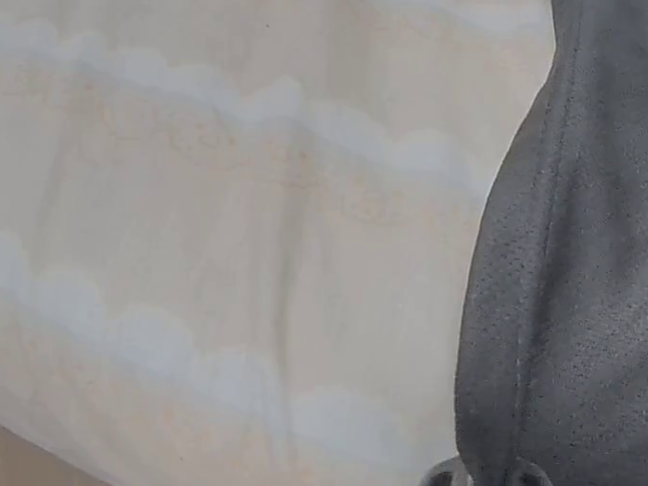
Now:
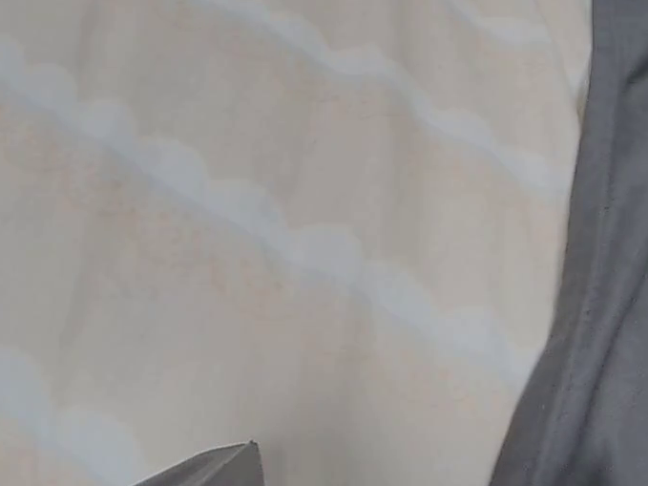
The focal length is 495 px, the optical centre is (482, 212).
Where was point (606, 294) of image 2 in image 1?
[575, 106]
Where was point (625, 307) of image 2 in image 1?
[599, 117]
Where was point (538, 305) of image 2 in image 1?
[502, 127]
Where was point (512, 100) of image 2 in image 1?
out of view
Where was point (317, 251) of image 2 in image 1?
[266, 105]
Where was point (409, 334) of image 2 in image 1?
[359, 162]
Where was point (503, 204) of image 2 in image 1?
[457, 47]
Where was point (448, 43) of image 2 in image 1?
out of view
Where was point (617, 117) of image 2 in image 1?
out of view
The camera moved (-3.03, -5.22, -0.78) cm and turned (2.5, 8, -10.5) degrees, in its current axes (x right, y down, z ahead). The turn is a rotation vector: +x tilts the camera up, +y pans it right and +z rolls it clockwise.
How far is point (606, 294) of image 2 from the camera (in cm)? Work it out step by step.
In image 1: (575, 106)
Lens distortion: small
Without the rotation = (575, 106) rotated by (-2.5, -8, 10.5) degrees = (520, 142)
Parallax in y = 142 − 294 = -152 px
Pixels from centre = 142 − 212 = -70 px
Depth = (focal length × move down − pixels from centre × move ahead) ÷ parallax = (495 × (-5.22) − (-70) × (-0.78)) ÷ (-152) = (-2583.9 − 54.6) ÷ (-152) = -2638.5 ÷ (-152) = 17.4 cm
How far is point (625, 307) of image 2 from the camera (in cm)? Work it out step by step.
In image 1: (599, 117)
Lens distortion: small
Without the rotation = (599, 117) rotated by (-2.5, -8, 10.5) degrees = (541, 157)
Parallax in y = 157 − 307 = -150 px
Pixels from centre = 157 − 212 = -55 px
Depth = (focal length × move down − pixels from centre × move ahead) ÷ parallax = (495 × (-5.22) − (-55) × (-0.78)) ÷ (-150) = (-2583.9 − 42.9) ÷ (-150) = -2626.8 ÷ (-150) = 17.5 cm
